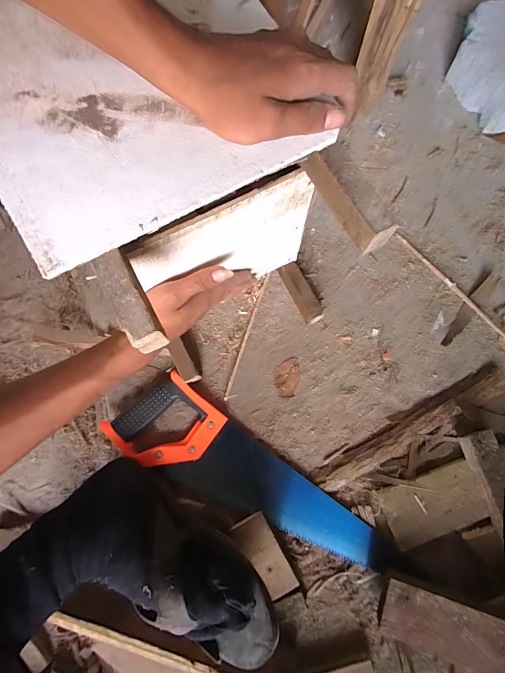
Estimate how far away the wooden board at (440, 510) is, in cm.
42.9
